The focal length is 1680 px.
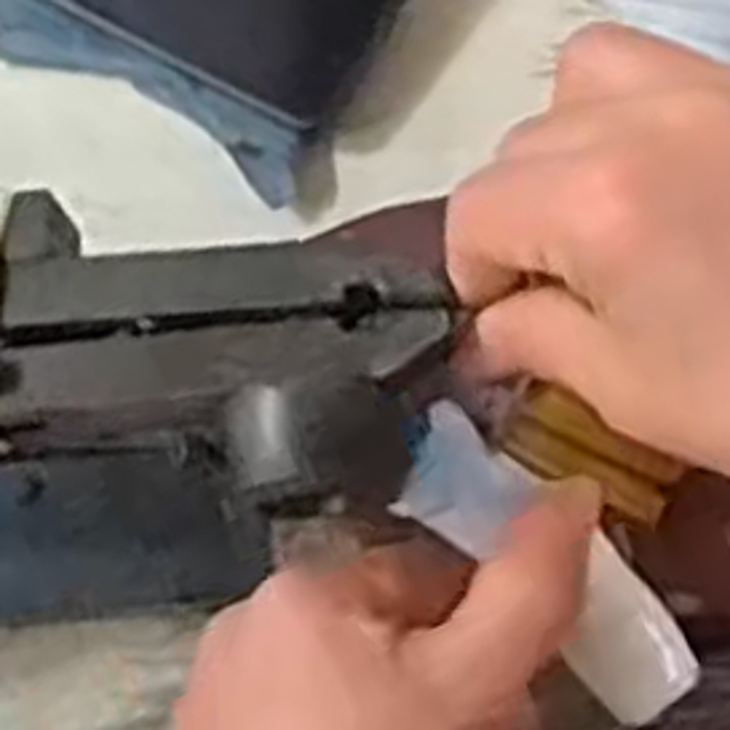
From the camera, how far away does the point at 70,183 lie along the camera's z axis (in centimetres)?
55.6

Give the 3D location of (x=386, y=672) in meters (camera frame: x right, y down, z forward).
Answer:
(0.005, 0.067, 0.378)

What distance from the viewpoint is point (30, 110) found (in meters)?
0.563

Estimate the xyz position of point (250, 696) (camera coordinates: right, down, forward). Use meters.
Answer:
(-0.025, 0.073, 0.383)

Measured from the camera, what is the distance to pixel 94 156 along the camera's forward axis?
55.7 centimetres

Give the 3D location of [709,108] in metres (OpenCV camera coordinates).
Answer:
(0.067, -0.050, 0.319)

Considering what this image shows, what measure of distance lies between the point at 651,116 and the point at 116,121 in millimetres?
281

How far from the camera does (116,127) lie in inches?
22.01

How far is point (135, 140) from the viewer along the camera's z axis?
558mm

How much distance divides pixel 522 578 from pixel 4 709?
0.648ft

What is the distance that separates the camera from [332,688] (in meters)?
0.377

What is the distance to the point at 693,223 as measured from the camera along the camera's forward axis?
0.310 metres

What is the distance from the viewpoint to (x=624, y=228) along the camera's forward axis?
31.2cm

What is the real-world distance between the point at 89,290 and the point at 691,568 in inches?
7.05

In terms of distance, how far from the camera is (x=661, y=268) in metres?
0.312

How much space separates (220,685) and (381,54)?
0.249 metres

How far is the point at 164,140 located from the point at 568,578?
0.786ft

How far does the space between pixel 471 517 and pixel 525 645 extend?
32mm
